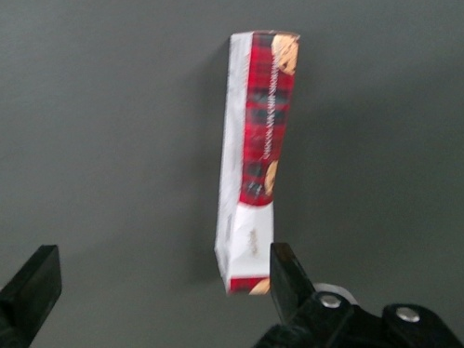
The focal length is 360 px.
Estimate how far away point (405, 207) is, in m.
0.426
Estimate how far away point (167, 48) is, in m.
0.356
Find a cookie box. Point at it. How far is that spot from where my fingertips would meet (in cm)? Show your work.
Where the fingertips would meet: pixel (161, 245), depth ≈ 16.3 cm
Cookie box: pixel (258, 158), depth ≈ 29.6 cm
Forward = object depth − fingertip depth = 29.6 − 16.3 = 13.3 cm
Right of the fingertips ≈ 7.0 cm
Down from the fingertips ≈ -2.9 cm
Distance = √(forward² + right² + down²) = √(13.3² + 7.0² + (-2.9)²) = 15.3 cm
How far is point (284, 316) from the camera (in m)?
0.123
